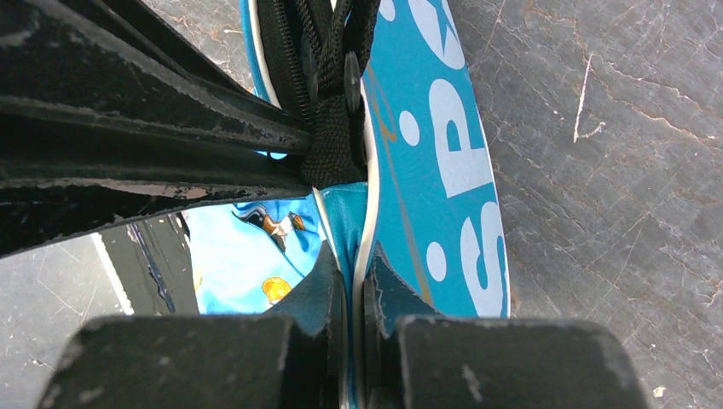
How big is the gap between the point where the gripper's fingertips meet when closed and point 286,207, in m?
0.214

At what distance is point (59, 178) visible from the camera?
60 millimetres

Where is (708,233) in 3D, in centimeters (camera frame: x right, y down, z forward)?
(25.3, 2.0, 26.5)

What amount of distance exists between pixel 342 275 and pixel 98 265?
0.470 meters

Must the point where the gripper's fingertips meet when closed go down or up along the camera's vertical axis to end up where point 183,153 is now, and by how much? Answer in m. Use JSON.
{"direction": "up", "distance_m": 0.028}

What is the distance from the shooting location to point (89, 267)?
452 mm

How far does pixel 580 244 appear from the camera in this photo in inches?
11.44

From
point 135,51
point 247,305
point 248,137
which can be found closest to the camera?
point 135,51

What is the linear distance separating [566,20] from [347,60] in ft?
0.913

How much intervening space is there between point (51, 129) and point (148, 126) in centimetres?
1.4

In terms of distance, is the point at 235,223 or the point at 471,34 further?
the point at 235,223

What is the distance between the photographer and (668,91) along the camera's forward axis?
0.269m

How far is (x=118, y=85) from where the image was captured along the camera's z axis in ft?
0.202

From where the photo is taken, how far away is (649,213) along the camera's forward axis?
0.905 ft

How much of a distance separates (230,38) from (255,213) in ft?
0.613

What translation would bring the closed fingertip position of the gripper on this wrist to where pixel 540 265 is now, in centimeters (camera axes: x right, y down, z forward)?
(14.9, 3.2, 15.1)

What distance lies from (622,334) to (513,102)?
0.202m

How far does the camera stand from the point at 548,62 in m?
0.292

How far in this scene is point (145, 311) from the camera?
16.74 inches

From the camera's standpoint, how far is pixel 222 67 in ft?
1.264

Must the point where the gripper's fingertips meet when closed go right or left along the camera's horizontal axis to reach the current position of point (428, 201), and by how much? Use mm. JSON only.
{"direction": "right", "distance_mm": 35}

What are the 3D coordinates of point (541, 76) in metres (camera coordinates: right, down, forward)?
(0.146, -0.104, 0.294)

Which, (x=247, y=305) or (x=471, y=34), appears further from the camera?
(x=247, y=305)

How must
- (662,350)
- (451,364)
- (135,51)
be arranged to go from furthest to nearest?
(662,350)
(135,51)
(451,364)

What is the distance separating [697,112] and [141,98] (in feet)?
1.147

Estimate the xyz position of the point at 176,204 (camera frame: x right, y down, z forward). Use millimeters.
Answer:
(-42, 0, 84)
